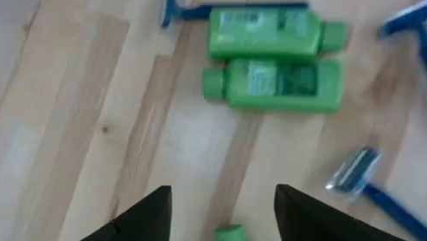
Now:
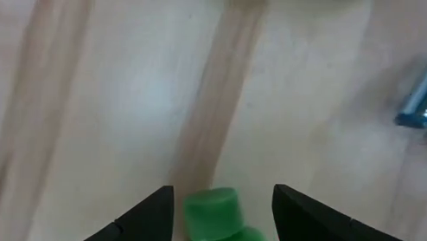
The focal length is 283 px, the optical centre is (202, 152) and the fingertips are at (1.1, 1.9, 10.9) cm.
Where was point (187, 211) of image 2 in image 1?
[215, 237]
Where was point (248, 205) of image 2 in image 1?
[250, 234]
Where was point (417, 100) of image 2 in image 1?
[347, 176]
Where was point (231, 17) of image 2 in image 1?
[242, 125]
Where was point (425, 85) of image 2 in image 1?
[353, 167]
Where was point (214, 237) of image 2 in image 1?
out of view
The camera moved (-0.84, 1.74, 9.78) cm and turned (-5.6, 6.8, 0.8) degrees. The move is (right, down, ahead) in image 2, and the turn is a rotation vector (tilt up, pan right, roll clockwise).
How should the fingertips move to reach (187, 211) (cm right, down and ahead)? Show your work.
Match in image 1: (215, 237)
Lens distortion: small
Corrected for the turn = (215, 237) rotated by (5.6, -6.8, -0.8) degrees = (182, 208)
Parallax in x = 182 - 187 = -5 px, too small to triangulate
Estimated depth ≈ 11.5 cm
Right of the camera = (x - centre x) * depth / focal length = (187 - 202) * 11.5 / 283 = -0.6 cm
Down from the camera = (y - centre y) * depth / focal length = (211 - 152) * 11.5 / 283 = 2.4 cm
From the fingertips = (right, down, depth) - fingertips = (-0.6, 2.4, 11.5) - (1.1, 1.9, 10.9) = (-1.7, 0.5, 0.6) cm
Between the fingers? yes
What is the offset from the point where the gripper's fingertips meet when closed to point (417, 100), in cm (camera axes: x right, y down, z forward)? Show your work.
Match in image 1: (347, 176)
Lens distortion: small
Corrected for the turn = (347, 176) rotated by (5.6, -6.8, -0.8) degrees = (307, 146)
Parallax in x = 307 - 417 = -110 px
Pixels from centre = 307 - 202 = 105 px
Depth = (focal length * move right - pixels from centre * move ahead) / parallax = (283 * (-0.84) - 105 * 9.78) / (-110) = (-237.72 - 1026.9) / (-110) = -1264.62 / (-110) = 11.5 cm
Right of the camera ≈ 8.9 cm
Down from the camera ≈ -2.2 cm
From the fingertips = (right, down, depth) - fingertips = (8.9, -2.2, 11.5) - (1.1, 1.9, 10.9) = (7.8, -4.1, 0.6) cm
Between the fingers? no
